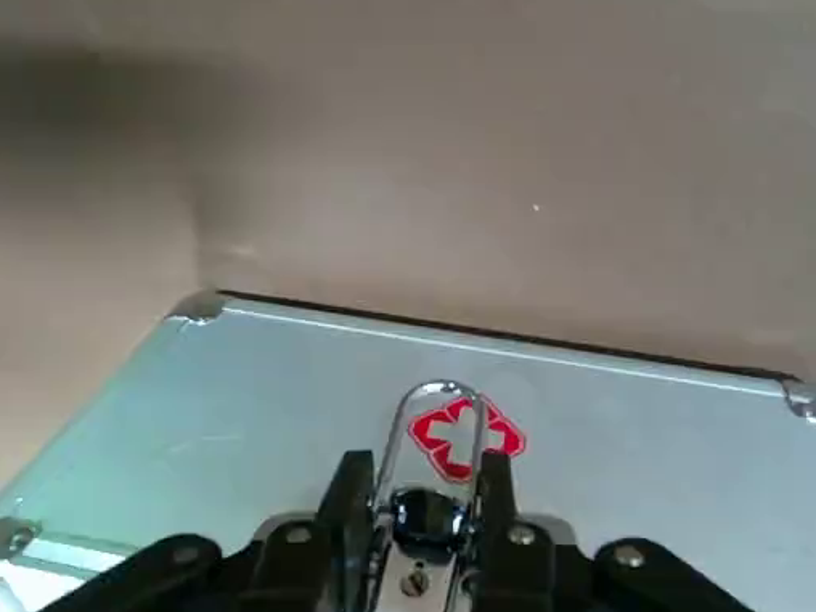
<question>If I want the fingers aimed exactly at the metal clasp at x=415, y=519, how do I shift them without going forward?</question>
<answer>0.2 centimetres left, 0.2 centimetres down.</answer>
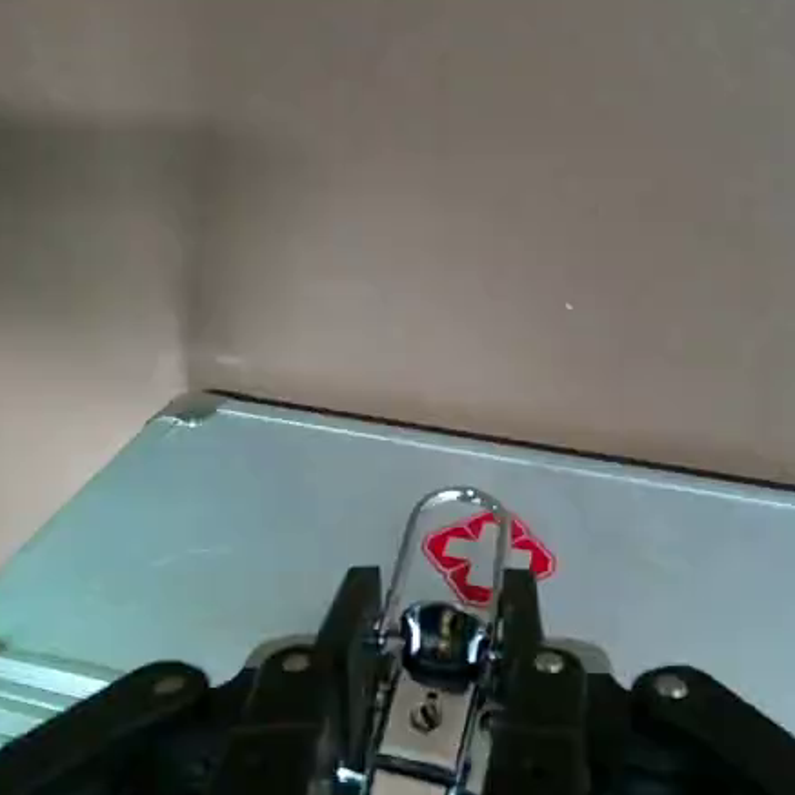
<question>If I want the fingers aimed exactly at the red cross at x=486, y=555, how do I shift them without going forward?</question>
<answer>0.9 centimetres right, 0.1 centimetres up.</answer>
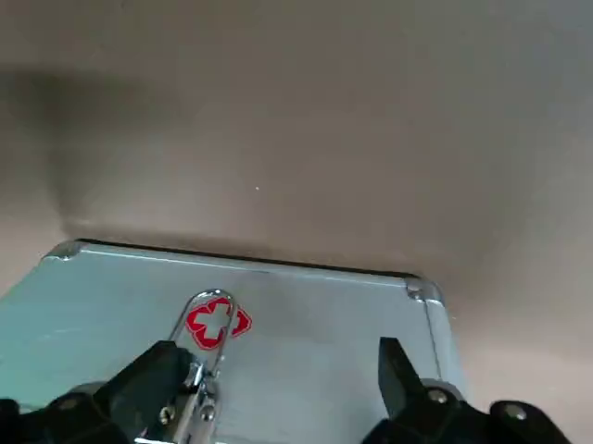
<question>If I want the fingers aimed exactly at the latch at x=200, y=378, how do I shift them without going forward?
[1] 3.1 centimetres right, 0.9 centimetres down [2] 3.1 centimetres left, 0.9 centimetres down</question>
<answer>[2] 3.1 centimetres left, 0.9 centimetres down</answer>
